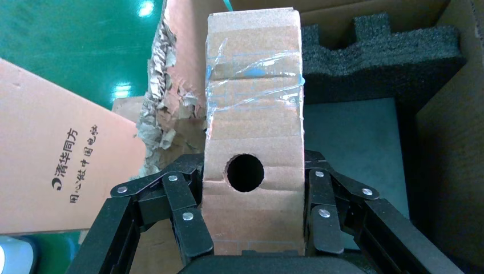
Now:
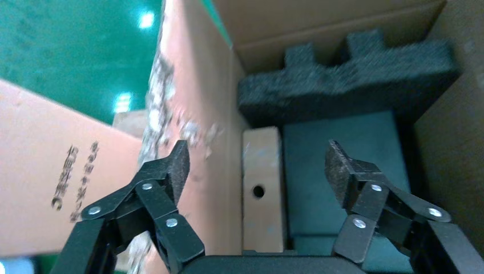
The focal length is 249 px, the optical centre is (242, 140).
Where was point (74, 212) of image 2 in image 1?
[74, 193]
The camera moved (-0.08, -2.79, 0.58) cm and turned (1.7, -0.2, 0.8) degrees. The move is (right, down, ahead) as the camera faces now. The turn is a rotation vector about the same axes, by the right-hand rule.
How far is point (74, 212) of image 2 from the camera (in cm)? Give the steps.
Match in image 1: (74, 193)
Lens distortion: small
With the camera's turn undone = (74, 193) rotated by (-1.7, 0.2, -0.8) degrees = (75, 203)
Disparity in y = 203 − 212 = -9 px, too small to triangulate
Depth ≈ 79.2 cm
